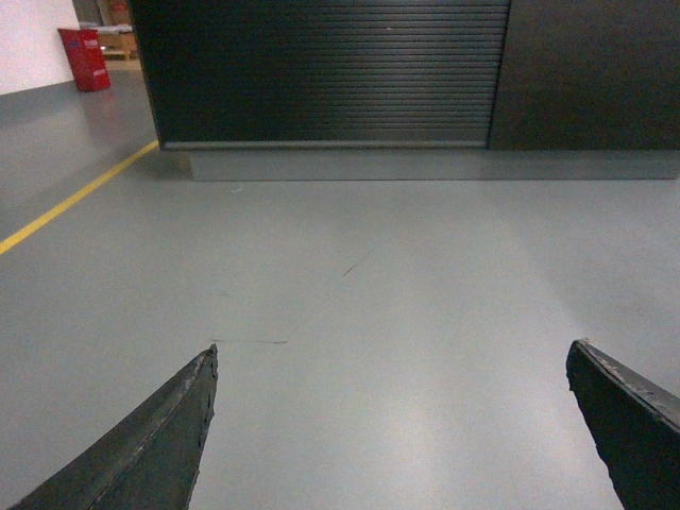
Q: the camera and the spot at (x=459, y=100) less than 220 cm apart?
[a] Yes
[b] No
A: a
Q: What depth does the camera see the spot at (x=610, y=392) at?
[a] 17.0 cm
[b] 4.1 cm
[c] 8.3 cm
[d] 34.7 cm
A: c
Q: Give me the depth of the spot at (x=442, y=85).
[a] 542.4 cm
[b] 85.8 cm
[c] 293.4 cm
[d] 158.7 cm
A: d
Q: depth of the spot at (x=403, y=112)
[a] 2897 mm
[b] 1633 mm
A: b
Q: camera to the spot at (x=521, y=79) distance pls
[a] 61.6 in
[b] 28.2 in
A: a
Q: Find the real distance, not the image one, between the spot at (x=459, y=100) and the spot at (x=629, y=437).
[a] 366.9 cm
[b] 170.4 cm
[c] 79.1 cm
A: b
